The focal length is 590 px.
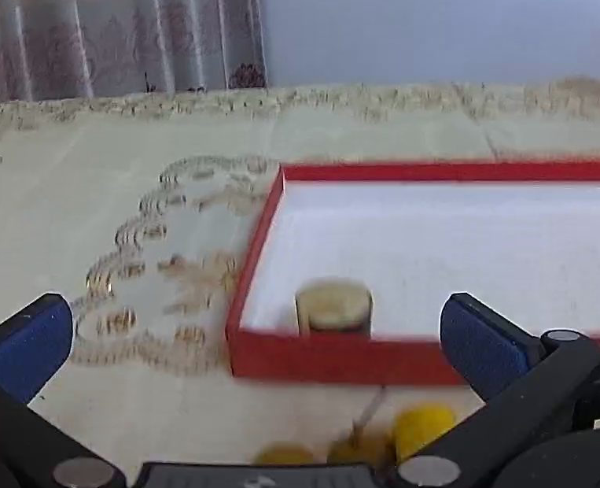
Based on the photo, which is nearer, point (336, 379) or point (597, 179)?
point (336, 379)

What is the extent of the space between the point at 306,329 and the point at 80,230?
0.23m

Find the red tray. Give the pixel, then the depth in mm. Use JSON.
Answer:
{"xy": [407, 359], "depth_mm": 256}

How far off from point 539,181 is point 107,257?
0.31 metres

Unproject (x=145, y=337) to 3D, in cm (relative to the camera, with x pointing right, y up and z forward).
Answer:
(-8.3, -5.2, 31.2)

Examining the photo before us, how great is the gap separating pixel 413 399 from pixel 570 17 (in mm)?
1160

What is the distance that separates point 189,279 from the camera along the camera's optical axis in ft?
1.18

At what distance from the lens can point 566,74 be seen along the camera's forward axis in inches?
46.89

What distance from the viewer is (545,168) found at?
0.40 meters

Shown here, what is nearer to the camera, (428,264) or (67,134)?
(428,264)

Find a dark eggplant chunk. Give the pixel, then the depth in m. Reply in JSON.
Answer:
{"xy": [334, 306], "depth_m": 0.271}

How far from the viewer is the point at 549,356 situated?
0.09 meters

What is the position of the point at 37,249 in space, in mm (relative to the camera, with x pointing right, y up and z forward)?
(-188, -8, 395)

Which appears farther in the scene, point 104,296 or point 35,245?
point 35,245

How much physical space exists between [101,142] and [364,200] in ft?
0.99

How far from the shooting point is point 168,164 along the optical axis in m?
0.52

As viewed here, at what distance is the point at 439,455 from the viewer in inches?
2.72

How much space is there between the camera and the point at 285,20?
1.37 m

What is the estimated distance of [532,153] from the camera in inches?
19.87
